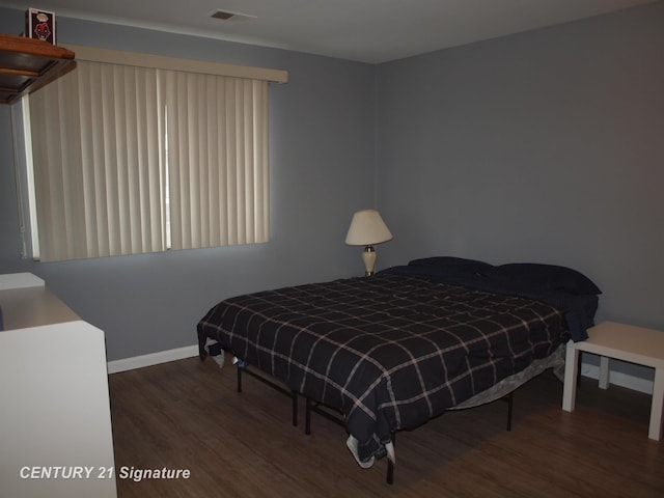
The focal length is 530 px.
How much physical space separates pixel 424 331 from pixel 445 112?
2498 millimetres

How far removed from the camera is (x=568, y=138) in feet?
12.5

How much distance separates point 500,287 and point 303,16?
7.40 ft

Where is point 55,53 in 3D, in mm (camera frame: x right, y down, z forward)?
(-1077, -762, 2062)

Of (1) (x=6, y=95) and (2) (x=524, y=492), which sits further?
(1) (x=6, y=95)

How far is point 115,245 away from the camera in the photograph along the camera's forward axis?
3.80m

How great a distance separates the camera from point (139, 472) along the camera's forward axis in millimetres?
2602

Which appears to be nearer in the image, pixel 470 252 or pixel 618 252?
pixel 618 252

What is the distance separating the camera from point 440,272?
4035 mm

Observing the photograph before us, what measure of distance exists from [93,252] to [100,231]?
152 mm

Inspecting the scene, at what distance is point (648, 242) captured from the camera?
3432 millimetres

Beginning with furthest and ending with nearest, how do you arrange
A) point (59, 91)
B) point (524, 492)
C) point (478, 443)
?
1. point (59, 91)
2. point (478, 443)
3. point (524, 492)

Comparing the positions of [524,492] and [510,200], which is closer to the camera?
[524,492]

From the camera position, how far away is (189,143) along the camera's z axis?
405 centimetres

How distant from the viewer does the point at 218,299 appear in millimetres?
4371

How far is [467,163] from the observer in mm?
4461

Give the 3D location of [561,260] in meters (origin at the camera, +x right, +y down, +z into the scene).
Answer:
(1.69, 0.09, 3.88)

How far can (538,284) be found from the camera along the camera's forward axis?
11.7 feet

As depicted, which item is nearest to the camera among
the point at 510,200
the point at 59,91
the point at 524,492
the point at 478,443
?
the point at 524,492

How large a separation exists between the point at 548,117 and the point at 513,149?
1.16 ft

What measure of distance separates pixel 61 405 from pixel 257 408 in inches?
54.9

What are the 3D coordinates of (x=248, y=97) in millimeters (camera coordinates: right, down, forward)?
(-678, -1234, 4297)

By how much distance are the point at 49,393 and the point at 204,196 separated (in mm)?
2319
